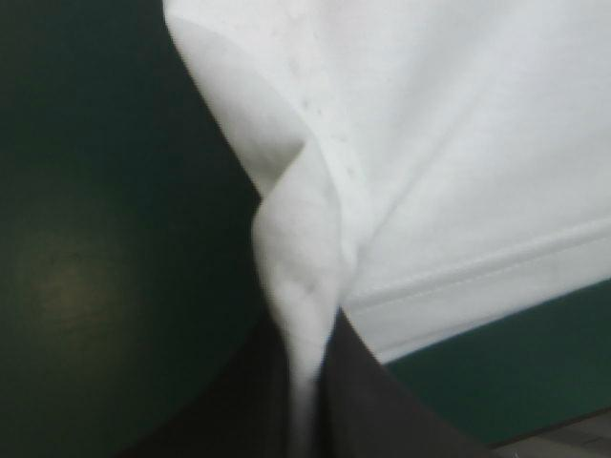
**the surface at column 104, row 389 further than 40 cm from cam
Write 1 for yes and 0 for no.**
0

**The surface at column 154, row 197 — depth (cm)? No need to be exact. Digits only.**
19

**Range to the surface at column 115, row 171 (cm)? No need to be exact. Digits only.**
19

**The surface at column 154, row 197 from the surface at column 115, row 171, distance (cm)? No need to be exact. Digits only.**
2

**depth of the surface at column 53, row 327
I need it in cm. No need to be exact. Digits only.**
18

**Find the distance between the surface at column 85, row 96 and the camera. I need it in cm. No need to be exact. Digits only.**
18

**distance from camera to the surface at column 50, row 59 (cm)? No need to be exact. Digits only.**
18

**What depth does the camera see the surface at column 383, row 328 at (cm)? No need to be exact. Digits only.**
17

